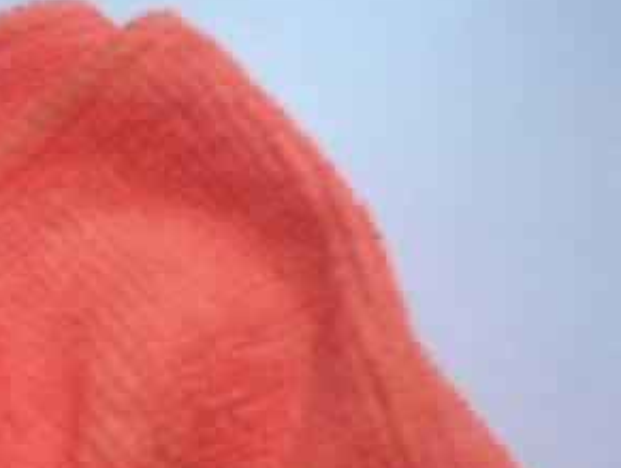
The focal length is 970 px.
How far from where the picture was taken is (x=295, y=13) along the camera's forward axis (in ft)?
0.576

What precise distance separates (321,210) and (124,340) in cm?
3.1

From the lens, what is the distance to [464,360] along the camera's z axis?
0.139m

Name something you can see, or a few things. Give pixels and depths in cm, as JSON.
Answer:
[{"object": "cloth", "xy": [11, 385], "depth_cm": 11.3}]

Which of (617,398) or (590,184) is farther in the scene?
(590,184)

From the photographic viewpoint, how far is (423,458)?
11.5 centimetres

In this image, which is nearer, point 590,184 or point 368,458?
point 368,458

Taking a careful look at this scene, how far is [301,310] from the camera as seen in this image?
0.125 metres

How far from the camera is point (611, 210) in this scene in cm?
16.2

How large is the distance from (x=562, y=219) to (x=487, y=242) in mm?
14

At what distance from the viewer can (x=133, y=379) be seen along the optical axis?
11.2 centimetres

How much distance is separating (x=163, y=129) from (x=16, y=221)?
0.023m

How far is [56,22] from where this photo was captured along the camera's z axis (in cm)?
13.3

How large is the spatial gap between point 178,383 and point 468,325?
0.049 meters

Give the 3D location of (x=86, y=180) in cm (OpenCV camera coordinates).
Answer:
(-2.9, -0.7, 12.5)

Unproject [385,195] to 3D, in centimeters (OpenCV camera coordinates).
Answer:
(1.2, -0.6, 15.4)

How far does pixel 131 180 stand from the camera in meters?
0.127

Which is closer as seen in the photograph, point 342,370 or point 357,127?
point 342,370
